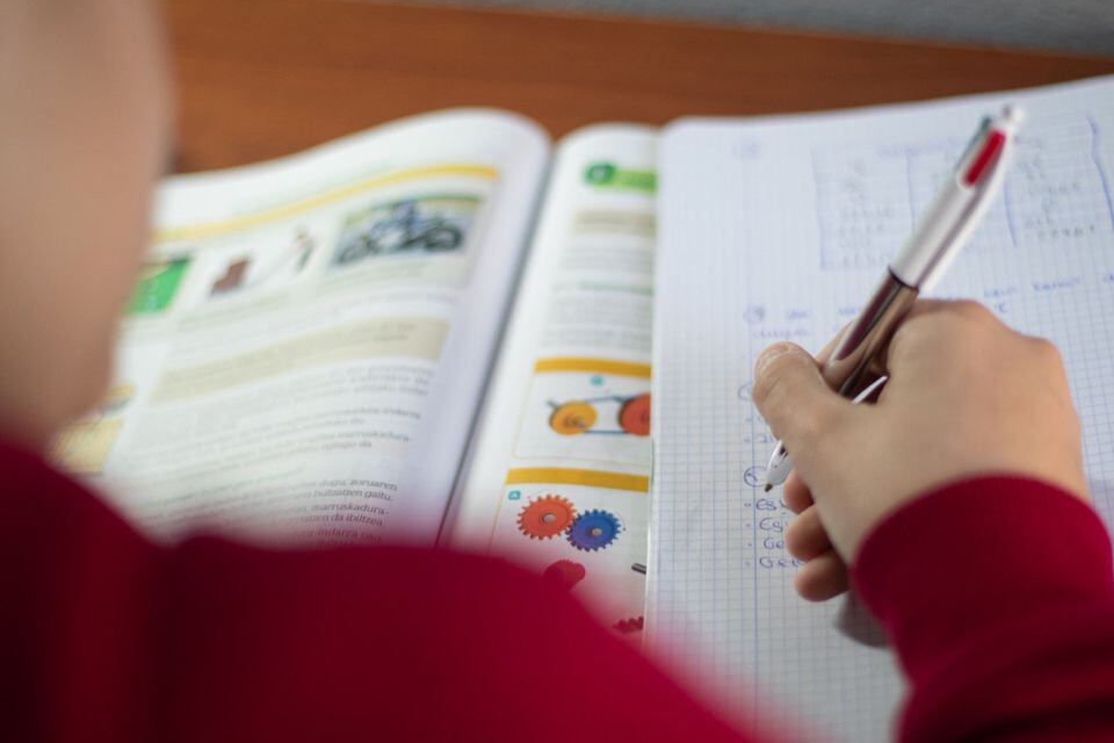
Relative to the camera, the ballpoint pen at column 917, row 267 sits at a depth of 46 centimeters.
